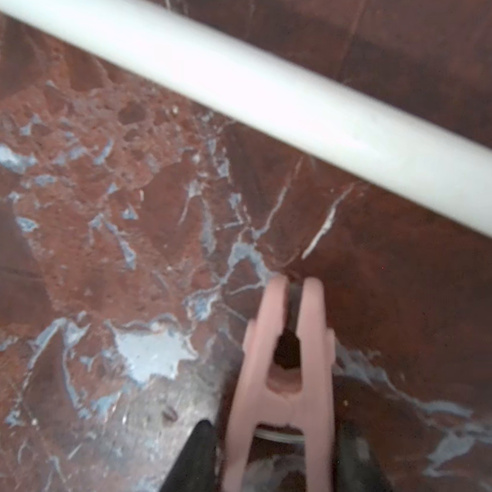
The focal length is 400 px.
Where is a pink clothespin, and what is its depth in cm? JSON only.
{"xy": [283, 398], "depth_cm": 8.7}
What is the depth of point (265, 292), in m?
0.09
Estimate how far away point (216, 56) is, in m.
0.07
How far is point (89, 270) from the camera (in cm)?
10.5
